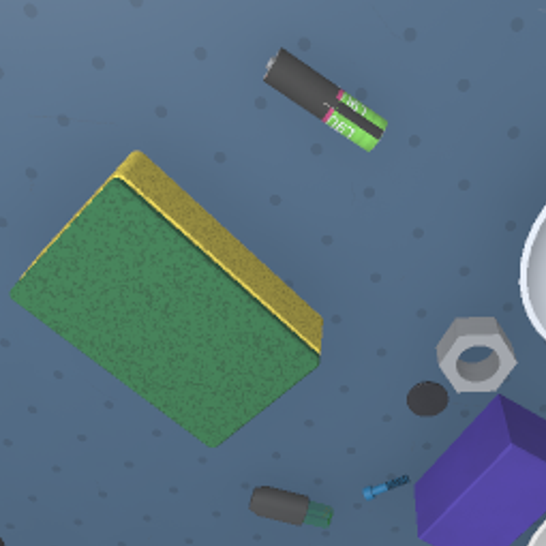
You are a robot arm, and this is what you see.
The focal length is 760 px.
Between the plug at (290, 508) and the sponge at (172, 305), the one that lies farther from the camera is the plug.
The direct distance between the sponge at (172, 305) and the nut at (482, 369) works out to 15.2 centimetres.
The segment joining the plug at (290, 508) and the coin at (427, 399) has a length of 9.9 centimetres.
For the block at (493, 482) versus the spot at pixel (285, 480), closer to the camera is the block at (493, 482).
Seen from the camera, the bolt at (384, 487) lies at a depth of 40.5 centimetres.
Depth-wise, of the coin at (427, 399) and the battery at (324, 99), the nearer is the battery.
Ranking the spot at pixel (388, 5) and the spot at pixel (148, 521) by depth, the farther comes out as the spot at pixel (148, 521).
